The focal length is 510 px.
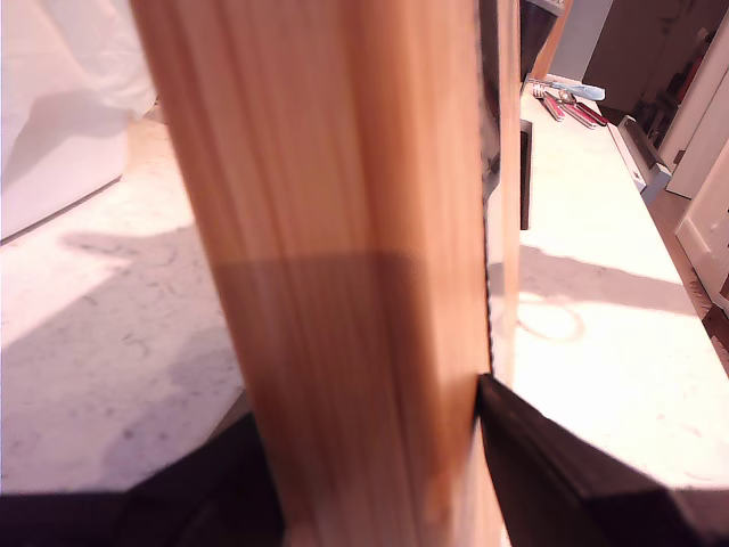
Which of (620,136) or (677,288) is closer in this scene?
(677,288)

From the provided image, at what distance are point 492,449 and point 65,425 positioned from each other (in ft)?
0.590

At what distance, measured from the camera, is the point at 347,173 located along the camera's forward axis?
0.066m

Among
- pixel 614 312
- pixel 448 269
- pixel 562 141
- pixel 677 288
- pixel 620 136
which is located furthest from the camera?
pixel 620 136

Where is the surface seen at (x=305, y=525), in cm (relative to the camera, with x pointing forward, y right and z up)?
(9.3, -1.3, -4.4)

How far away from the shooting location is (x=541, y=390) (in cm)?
28.1

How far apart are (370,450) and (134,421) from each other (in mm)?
166

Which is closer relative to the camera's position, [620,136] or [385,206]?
[385,206]

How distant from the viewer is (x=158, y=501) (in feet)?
0.218

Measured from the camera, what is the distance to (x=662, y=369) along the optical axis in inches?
12.56

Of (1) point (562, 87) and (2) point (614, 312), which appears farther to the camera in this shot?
(1) point (562, 87)

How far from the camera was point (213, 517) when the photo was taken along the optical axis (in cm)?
7.9

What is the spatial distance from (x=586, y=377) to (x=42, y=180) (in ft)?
1.103

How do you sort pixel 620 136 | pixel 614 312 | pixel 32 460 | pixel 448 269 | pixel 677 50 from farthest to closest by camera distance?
1. pixel 677 50
2. pixel 620 136
3. pixel 614 312
4. pixel 32 460
5. pixel 448 269

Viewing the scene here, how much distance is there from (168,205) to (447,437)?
1.100ft

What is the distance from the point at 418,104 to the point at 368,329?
3.2 cm

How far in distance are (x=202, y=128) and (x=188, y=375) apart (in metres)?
0.200

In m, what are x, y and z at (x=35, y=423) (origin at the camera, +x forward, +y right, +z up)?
(0.207, -0.137, -0.056)

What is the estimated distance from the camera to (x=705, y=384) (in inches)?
12.37

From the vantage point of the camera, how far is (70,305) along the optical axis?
26.7cm

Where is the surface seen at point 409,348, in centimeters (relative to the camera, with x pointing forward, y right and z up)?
(7.8, 0.5, -1.0)

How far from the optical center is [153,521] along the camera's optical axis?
0.063 m

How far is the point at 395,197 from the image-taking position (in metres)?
0.067
